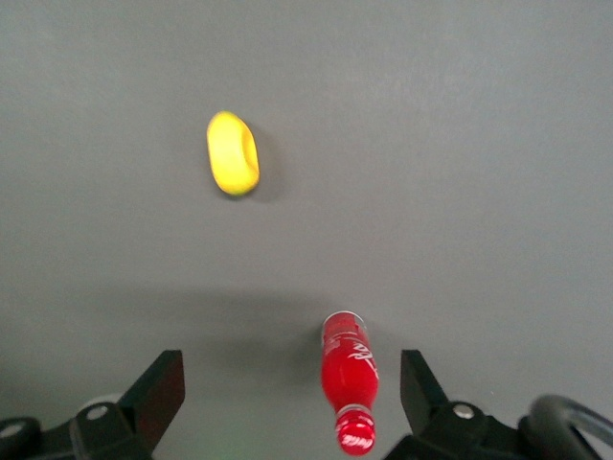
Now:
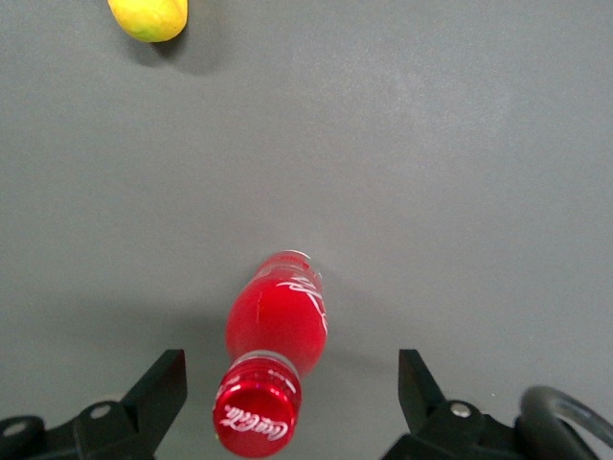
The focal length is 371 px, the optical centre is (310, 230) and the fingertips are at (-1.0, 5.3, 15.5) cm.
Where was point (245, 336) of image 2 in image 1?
[339, 395]
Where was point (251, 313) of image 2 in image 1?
[338, 380]
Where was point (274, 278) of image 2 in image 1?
[344, 350]
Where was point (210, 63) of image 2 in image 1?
[274, 194]
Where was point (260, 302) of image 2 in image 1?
[341, 372]
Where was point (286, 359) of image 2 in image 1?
[364, 407]
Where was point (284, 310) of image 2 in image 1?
[356, 376]
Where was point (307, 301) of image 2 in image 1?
[366, 365]
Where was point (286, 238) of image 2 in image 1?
[339, 303]
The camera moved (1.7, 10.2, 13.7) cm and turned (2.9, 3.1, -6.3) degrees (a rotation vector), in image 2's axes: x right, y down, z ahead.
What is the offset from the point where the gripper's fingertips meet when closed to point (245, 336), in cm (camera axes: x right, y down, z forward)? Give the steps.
Match in image 1: (339, 395)
Lens distortion: small
Without the rotation = (339, 395) rotated by (-2.9, -3.1, 6.3) degrees = (300, 419)
Disparity in y = 419 - 336 = 83 px
Pixels from centre = 419 - 230 = 189 px
Depth = (focal length * move down - pixels from centre * move ahead) / disparity = (371 * 10.2 - 189 * 13.7) / 83 = (3784.2 - 2589.3) / 83 = 1194.9 / 83 = 14.4 cm
Right of the camera = (x - centre x) * depth / focal length = (245 - 310) * 14.4 / 371 = -2.5 cm
Down from the camera = (y - centre y) * depth / focal length = (336 - 230) * 14.4 / 371 = 4.1 cm
Offset = (right, down, depth) - fingertips = (-2.5, 4.1, 14.4) - (-1.0, 5.3, 15.5) = (-1.5, -1.2, -1.1) cm
Would closing now pinch that exact spot? maybe
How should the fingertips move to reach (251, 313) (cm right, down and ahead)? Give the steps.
Match in image 1: (338, 380)
Lens distortion: small
Without the rotation = (338, 380) rotated by (-2.9, -3.1, 6.3) degrees = (300, 403)
Disparity in y = 403 - 313 = 90 px
Pixels from centre = 403 - 230 = 173 px
Depth = (focal length * move down - pixels from centre * move ahead) / disparity = (371 * 10.2 - 173 * 13.7) / 90 = (3784.2 - 2370.1) / 90 = 1414.1 / 90 = 15.7 cm
Right of the camera = (x - centre x) * depth / focal length = (251 - 310) * 15.7 / 371 = -2.5 cm
Down from the camera = (y - centre y) * depth / focal length = (313 - 230) * 15.7 / 371 = 3.5 cm
Offset = (right, down, depth) - fingertips = (-2.5, 3.5, 15.7) - (-1.0, 5.3, 15.5) = (-1.5, -1.8, 0.2) cm
Would closing now pinch that exact spot? maybe
